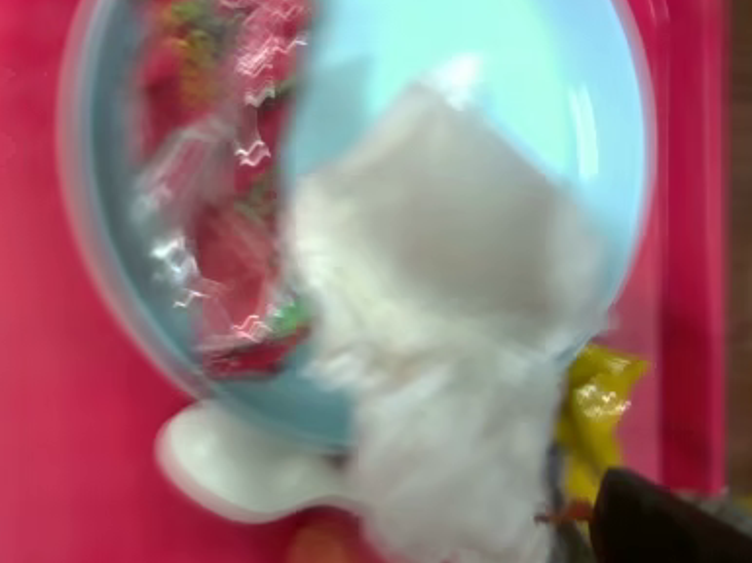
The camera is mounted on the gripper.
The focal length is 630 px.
If someone said the white tissue at pixel (445,252) is to the right of the white spoon at pixel (250,476) in this photo, would they be right? yes
Is it true or false that the white tissue at pixel (445,252) lies on the side of the white spoon at pixel (250,476) opposite the right? false
